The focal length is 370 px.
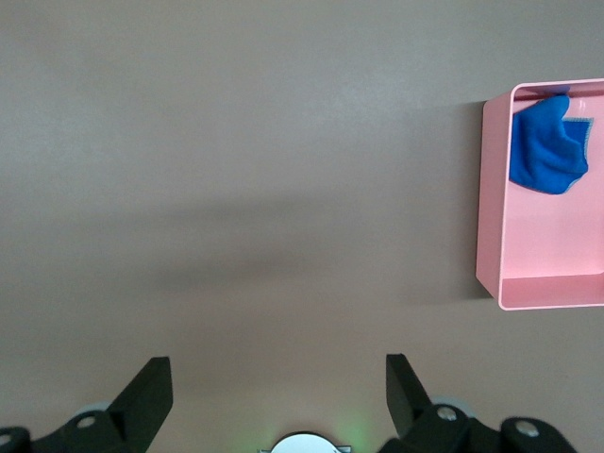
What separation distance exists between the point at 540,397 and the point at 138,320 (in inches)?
30.17

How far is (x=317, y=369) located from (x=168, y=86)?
1.825 feet

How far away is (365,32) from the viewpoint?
552 millimetres

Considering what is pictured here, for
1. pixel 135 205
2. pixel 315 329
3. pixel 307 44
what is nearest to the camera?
pixel 307 44

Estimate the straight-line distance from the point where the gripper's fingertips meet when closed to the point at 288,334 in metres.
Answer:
0.522

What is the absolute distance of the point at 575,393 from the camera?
67.8 centimetres

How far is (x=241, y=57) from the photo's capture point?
565mm

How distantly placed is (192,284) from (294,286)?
18.2cm

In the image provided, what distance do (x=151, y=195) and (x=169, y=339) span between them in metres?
0.268

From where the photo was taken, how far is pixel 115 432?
0.104 meters

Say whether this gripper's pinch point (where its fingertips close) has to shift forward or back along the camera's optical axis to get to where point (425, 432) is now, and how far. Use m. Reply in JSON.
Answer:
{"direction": "back", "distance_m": 0.067}

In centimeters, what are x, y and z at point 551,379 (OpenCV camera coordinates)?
(46.1, 28.3, 67.4)

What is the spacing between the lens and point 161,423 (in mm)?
136

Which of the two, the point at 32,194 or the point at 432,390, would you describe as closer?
the point at 32,194

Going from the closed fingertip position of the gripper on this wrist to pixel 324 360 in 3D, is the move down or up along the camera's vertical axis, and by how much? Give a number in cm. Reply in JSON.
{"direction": "down", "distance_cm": 18.6}

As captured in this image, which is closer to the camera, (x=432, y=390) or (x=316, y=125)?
(x=316, y=125)

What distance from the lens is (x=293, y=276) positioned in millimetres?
642

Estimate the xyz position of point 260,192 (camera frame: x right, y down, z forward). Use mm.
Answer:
(-72, -60, 610)

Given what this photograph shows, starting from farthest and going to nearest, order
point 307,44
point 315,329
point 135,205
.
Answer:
point 315,329, point 135,205, point 307,44

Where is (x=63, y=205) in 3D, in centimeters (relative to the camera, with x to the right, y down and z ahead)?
(-41.6, -3.9, 62.6)

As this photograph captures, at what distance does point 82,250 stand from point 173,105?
0.305 metres

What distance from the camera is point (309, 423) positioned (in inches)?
27.95

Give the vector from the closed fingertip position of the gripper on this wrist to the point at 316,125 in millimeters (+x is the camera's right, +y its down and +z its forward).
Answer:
(31, -223, 421)

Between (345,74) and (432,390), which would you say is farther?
(432,390)

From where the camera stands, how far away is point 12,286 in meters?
0.662

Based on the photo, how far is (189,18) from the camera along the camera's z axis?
555mm

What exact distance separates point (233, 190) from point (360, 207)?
215 millimetres
